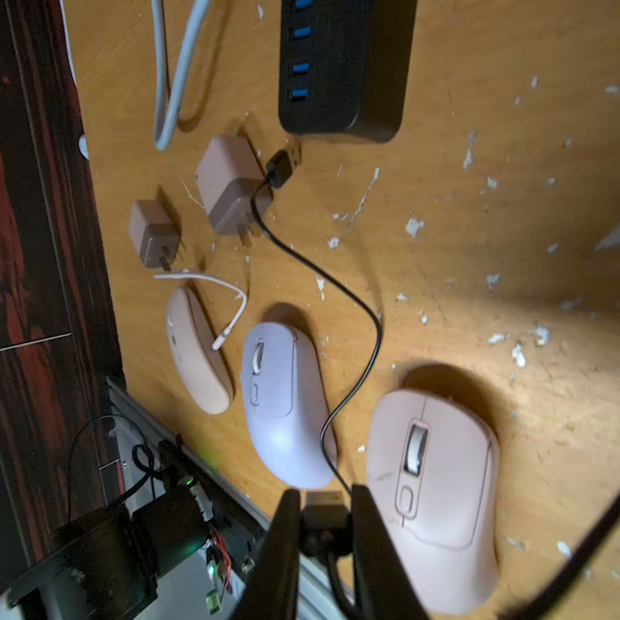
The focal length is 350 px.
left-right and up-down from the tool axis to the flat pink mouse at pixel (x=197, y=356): left: 10.5 centimetres and down: 7.5 centimetres
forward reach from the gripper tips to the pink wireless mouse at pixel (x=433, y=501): 3.4 centimetres
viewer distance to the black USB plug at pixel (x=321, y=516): 8.7 centimetres
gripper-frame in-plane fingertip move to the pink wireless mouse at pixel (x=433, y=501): right: 4.3 centimetres and down: 4.3 centimetres
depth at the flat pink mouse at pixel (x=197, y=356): 29.0 centimetres
